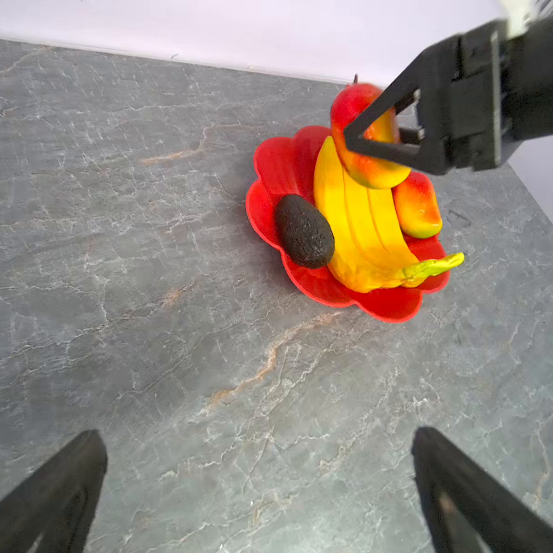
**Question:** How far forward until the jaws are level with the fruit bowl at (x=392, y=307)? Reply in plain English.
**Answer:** To be level with the fruit bowl at (x=392, y=307), the gripper must still advance 21.0 cm.

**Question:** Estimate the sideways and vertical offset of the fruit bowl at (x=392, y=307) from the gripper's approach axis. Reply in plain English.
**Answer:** To line the gripper up with the fruit bowl at (x=392, y=307) in its own frame, it should move 15.2 cm to the right and 8.7 cm down.

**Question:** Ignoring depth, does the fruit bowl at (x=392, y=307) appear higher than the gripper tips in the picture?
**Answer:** Yes.

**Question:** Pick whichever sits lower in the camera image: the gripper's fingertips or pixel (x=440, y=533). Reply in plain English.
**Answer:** Pixel (x=440, y=533) is lower in the camera image.

